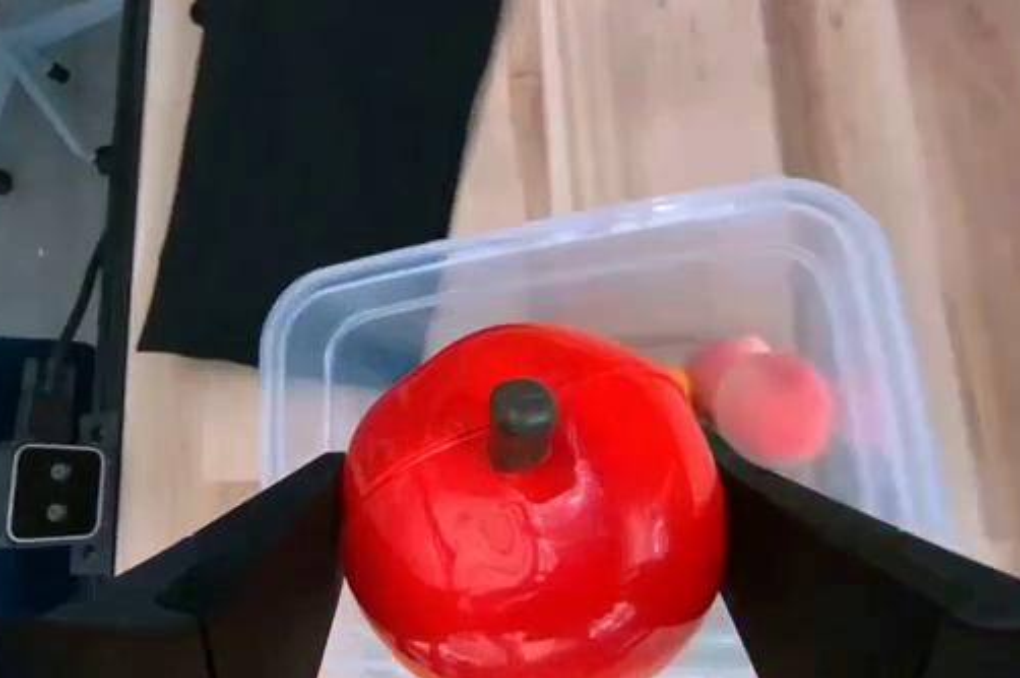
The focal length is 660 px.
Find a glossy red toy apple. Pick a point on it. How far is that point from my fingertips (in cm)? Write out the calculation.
Where the fingertips would meet: at (532, 480), depth ≈ 10.9 cm
Glossy red toy apple: at (529, 508), depth ≈ 8.0 cm
Forward = object depth − fingertip depth = 8.0 − 10.9 = -2.9 cm
Right of the fingertips ≈ -0.3 cm
Down from the fingertips ≈ -0.2 cm
Distance = √(forward² + right² + down²) = √((-2.9)² + (-0.3)² + (-0.2)²) = 2.9 cm
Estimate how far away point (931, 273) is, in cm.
22.4
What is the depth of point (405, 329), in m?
0.240
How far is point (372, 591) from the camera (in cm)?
8.6
